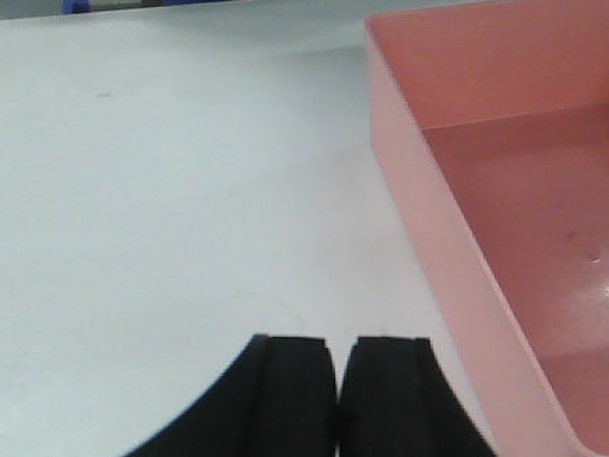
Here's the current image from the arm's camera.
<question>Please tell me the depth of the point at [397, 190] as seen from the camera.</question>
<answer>44.5 cm</answer>
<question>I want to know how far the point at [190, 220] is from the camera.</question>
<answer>44.6 cm</answer>
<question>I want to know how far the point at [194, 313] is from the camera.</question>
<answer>40.3 cm</answer>
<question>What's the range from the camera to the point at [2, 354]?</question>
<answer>38.2 cm</answer>
